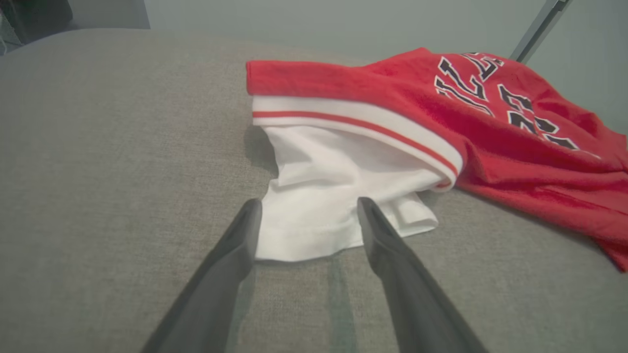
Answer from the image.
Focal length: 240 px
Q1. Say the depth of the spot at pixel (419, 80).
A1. 18.7 cm.

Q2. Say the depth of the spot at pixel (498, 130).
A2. 15.7 cm.

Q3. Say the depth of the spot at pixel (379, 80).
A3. 13.6 cm.

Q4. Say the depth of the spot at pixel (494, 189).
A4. 17.7 cm.

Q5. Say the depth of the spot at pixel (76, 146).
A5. 15.3 cm.

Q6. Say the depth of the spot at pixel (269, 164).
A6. 16.5 cm.

